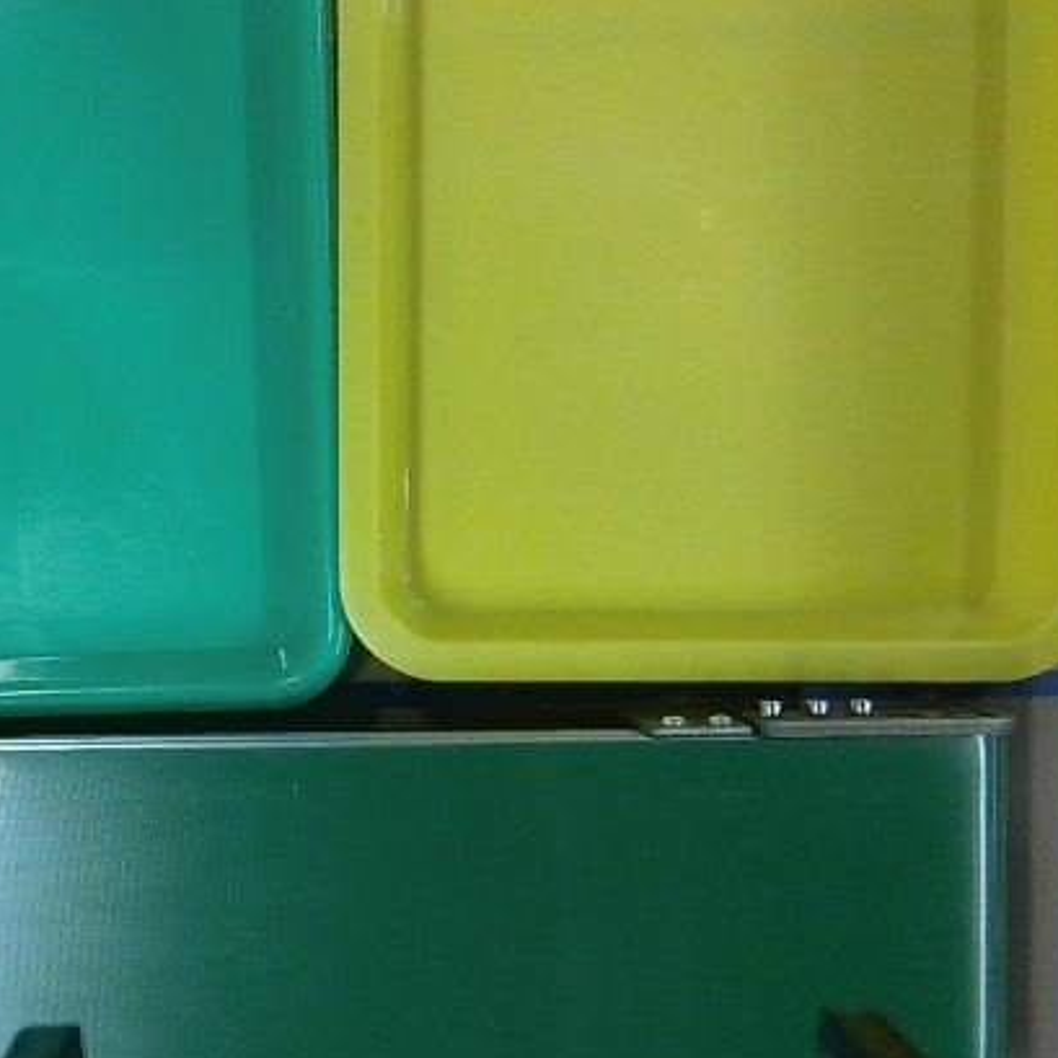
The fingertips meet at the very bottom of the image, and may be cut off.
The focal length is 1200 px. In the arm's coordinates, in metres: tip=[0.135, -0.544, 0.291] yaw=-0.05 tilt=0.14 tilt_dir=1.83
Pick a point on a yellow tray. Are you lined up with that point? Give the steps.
Yellow tray: pixel (710, 329)
Where the gripper would land: (426, 808)
Offset right in the image ~ 0.109 m
Offset up in the image ~ 0.165 m
Image right, in the arm's axes = (cos(yaw), sin(yaw)) = (cos(-0.05), sin(-0.05)) = (0.999, -0.050)
Image up, in the arm's axes = (-sin(yaw), cos(yaw)) = (0.050, 0.999)
Move = offset right * image right + offset up * image up = 0.109 * (0.999, -0.050) + 0.165 * (0.050, 0.999) = (0.117, 0.159) m
New position = tip + move = (0.135, -0.544) + (0.117, 0.159) = (0.252, -0.385) m
Length of the move = sqrt(0.117**2 + 0.159**2) = 0.197 m
Lined up (within 0.02 m)? 0.197 >= 0.02, so no
